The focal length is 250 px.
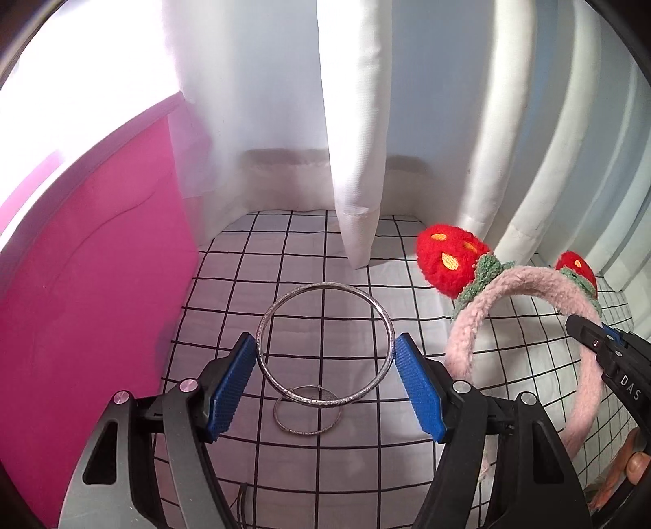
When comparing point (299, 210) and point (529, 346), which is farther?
point (299, 210)

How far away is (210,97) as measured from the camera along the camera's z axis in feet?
0.571

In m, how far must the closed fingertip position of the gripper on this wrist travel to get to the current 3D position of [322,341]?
0.089

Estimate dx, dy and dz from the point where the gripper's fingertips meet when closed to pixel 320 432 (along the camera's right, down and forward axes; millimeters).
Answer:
(-4, 89, 34)

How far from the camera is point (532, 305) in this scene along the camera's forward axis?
24.5 centimetres

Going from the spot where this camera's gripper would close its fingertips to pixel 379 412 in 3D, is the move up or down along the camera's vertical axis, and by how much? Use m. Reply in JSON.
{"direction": "down", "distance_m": 0.078}

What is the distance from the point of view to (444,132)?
21.9cm

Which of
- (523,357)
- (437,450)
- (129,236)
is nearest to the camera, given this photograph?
(129,236)

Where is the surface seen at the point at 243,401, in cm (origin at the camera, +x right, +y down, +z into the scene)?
(-6.7, 10.5, 17.7)

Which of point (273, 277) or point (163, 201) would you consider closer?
point (163, 201)

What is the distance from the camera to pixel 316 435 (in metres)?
0.163

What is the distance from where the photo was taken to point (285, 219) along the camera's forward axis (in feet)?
1.044

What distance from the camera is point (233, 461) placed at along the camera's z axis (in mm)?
143

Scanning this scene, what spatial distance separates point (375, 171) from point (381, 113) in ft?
0.166

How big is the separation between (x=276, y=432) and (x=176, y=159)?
252 millimetres

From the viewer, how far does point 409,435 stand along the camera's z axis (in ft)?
0.531

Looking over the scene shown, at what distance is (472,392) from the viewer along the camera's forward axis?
2.62 inches

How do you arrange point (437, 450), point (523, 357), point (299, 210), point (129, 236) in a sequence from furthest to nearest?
point (299, 210) > point (523, 357) > point (437, 450) > point (129, 236)

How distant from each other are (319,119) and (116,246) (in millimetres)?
235

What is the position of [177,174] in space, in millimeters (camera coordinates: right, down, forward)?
(-142, -93, 196)

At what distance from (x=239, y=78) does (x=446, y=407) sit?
0.306 meters

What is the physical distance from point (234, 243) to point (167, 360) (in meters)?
0.157

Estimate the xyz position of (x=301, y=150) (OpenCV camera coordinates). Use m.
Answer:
(-0.029, -0.144, 0.271)

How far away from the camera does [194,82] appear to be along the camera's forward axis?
15.0 cm

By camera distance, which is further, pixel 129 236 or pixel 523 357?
pixel 523 357

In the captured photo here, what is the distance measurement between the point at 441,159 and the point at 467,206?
6.3 cm

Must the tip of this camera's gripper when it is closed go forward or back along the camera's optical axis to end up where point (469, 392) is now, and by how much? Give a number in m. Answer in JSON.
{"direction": "back", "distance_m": 0.063}
